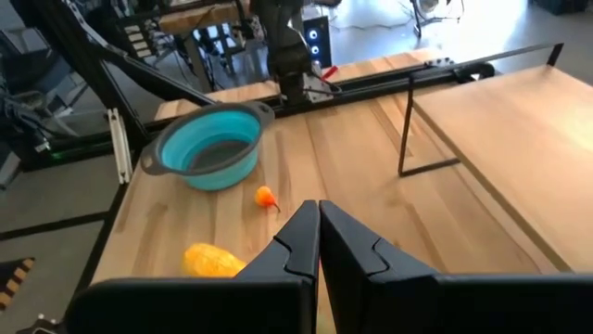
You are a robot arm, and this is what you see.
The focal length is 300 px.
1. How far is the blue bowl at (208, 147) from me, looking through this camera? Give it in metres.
0.620m.
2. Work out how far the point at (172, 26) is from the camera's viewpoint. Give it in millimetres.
Close to 1459mm.
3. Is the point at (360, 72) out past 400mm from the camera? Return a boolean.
True
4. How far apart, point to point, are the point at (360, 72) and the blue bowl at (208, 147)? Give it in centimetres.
Roughly 41.9cm.
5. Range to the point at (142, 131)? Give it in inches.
The point at (142, 131) sits about 26.1in away.
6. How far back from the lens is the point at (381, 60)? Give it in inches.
Maybe 31.0in.
